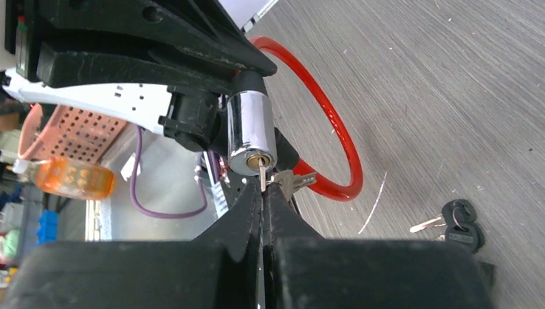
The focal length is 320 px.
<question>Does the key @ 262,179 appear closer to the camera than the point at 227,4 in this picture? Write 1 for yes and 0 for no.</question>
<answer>1</answer>
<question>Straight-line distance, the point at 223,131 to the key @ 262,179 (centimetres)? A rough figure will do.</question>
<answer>About 37 cm.</answer>
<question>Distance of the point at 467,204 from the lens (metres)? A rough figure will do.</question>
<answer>Somewhere near 0.31 m.</answer>
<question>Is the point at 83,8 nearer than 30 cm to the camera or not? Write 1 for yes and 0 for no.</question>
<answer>1</answer>
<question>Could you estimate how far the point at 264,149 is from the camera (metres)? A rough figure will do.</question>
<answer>I'd estimate 0.15 m.</answer>
